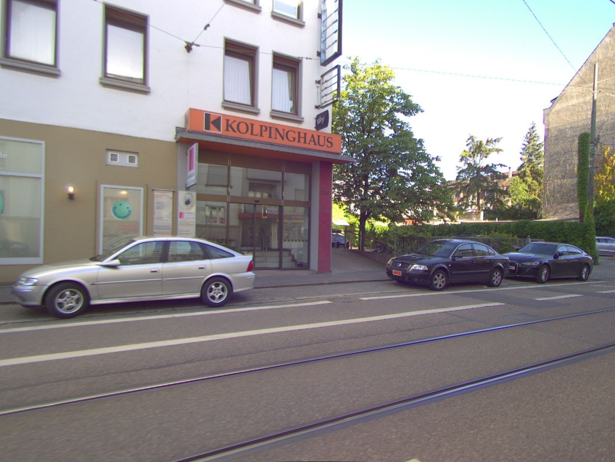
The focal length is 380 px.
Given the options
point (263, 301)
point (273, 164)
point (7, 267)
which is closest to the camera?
point (263, 301)

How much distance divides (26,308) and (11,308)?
12.5 inches

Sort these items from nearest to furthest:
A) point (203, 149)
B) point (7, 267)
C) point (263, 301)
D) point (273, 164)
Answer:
1. point (263, 301)
2. point (7, 267)
3. point (203, 149)
4. point (273, 164)

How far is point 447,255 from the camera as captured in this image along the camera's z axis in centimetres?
1131

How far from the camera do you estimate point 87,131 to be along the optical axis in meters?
10.3

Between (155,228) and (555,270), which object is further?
(555,270)

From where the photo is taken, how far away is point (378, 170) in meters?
20.2

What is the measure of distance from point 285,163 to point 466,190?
5731 centimetres

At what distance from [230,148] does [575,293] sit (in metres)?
11.0

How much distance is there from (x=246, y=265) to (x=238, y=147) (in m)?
4.81

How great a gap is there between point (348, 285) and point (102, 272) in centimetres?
623

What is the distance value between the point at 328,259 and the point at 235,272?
234 inches

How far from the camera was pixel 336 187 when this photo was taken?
17774 mm

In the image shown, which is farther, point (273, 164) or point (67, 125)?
point (273, 164)

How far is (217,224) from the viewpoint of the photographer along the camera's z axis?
22.9 meters

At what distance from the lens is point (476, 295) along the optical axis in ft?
32.1

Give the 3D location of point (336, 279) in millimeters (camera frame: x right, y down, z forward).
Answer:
(915, 1447, 11706)

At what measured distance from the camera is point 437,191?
17258 millimetres

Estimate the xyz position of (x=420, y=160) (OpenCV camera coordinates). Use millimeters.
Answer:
(5310, -3185, 17587)

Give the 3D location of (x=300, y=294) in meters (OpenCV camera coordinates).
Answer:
(-0.16, 1.53, 9.53)

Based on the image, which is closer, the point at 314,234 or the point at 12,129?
the point at 12,129

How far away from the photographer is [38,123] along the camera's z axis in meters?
9.79

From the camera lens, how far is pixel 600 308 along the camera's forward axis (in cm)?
813
